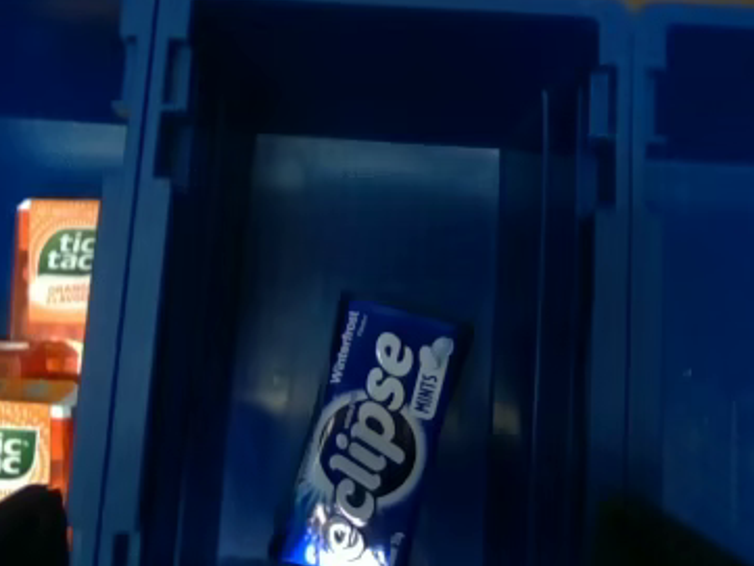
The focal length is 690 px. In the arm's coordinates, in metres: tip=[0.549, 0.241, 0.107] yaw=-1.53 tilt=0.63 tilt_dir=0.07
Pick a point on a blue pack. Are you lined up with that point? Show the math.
Blue pack: at (372, 431)
Spot straight below the gripper: (348, 432)
Offset right in the picture ~ 0.007 m
Offset up in the picture ~ 0.001 m
Picture right, in the arm's axes = (cos(yaw), sin(yaw)) = (cos(-1.53), sin(-1.53)) = (0.041, -0.999)
Picture up, in the arm's axes = (-sin(yaw), cos(yaw)) = (0.999, 0.041)
Move = offset right * picture right + offset up * picture up = 0.007 * (0.041, -0.999) + 0.001 * (0.999, 0.041) = (0.001, -0.007) m
Goal = tip + move = (0.549, 0.241) + (0.001, -0.007) = (0.550, 0.234) m
Length of the move = sqrt(0.001**2 + (-0.007)**2) = 0.007 m
Lined up (within 0.02 m)? 0.007 < 0.02, so yes
